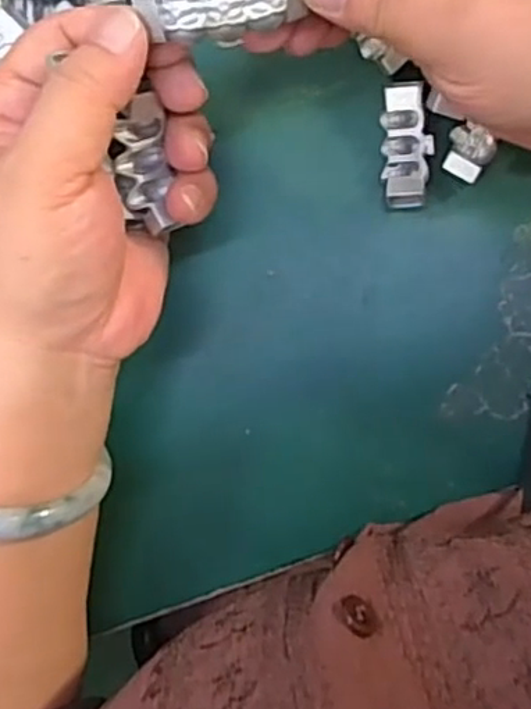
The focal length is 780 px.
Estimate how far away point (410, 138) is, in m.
0.307
